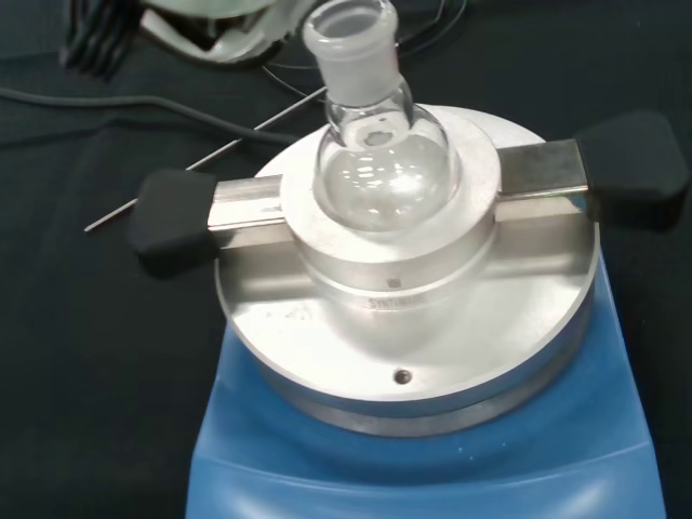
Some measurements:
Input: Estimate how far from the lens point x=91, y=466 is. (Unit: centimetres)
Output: Roughly 31.2 cm from the viewpoint.
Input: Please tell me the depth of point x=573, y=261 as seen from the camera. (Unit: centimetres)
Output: It's about 23.4 cm away.
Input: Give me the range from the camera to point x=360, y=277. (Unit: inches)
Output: The camera is 8.8 in from point x=360, y=277.
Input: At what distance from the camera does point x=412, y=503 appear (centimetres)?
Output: 22.0 cm, roughly.
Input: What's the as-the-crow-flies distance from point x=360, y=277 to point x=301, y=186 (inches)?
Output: Close to 1.6 in.
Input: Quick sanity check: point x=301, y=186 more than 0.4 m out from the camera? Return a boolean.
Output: False
